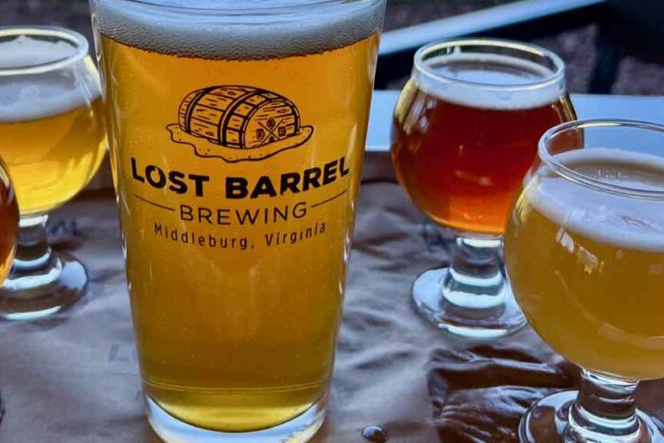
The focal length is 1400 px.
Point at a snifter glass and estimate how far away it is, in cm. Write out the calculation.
Location: (475, 167)
Edges: (457, 333), (483, 39)
Size in pixels = √((483 - 457)² + (333 - 39)²) = 295 px
Actual size ≈ 11.4 cm
Depth = focal length · actual size / size in pixels = 1400 · 11.4 / 295 = 54.1 cm
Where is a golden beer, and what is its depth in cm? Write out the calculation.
Location: (33, 142)
Edges: (19, 28), (55, 312)
Size in pixels = √((55 - 19)² + (312 - 28)²) = 286 px
Actual size ≈ 11.1 cm
Depth = focal length · actual size / size in pixels = 1400 · 11.1 / 286 = 54.3 cm
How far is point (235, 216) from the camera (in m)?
0.452
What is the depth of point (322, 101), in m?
0.450
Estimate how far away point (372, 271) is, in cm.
56.2
